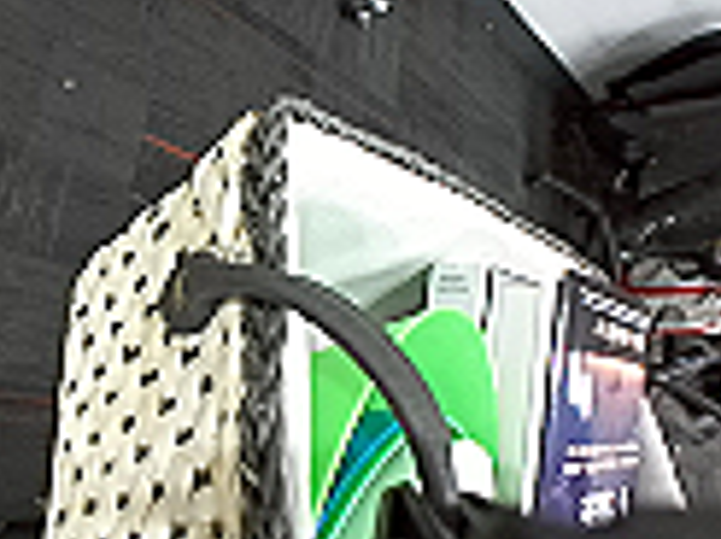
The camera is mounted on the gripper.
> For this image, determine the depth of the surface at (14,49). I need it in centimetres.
73.6 cm
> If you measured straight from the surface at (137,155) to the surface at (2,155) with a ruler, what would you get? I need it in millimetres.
200 mm
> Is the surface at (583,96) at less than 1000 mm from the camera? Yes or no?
no
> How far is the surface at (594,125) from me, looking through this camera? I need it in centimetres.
226.9 cm
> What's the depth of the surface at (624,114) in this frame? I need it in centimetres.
224.2 cm
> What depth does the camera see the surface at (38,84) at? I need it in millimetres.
753 mm
